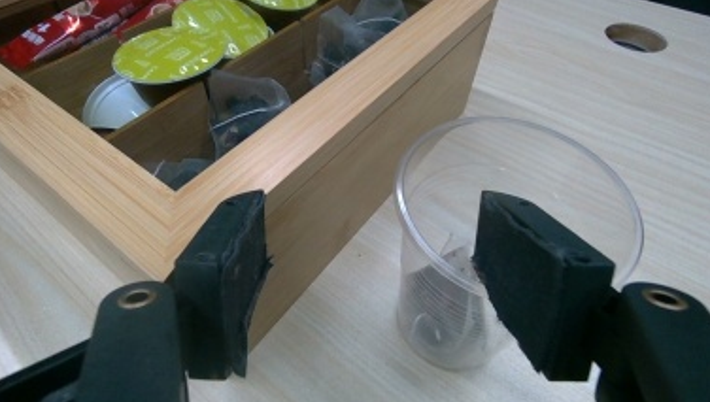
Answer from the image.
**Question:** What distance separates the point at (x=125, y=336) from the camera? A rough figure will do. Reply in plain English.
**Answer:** From the look of it, the point at (x=125, y=336) is 6 cm from the camera.

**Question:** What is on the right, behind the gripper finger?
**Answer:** It is a clear plastic cup.

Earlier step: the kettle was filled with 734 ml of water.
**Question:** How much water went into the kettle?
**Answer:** The kettle was filled with 734 ml of water.

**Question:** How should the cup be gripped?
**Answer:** Grip it gently, since its thin plastic could bend or crush.

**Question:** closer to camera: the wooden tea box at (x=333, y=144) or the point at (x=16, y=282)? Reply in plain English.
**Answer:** Between the wooden tea box at (x=333, y=144) and the point at (x=16, y=282), the one more in the foreground is the wooden tea box at (x=333, y=144).

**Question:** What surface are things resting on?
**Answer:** They are on a light, wood-grained tabletop.

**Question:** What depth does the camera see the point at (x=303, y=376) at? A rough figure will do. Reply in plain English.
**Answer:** The picture puts the point at (x=303, y=376) at a depth of 18 cm.

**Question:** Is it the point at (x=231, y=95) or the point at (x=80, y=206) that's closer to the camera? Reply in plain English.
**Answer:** In this photo, of the point at (x=231, y=95) and the point at (x=80, y=206), the one closer to the camera is the point at (x=80, y=206).

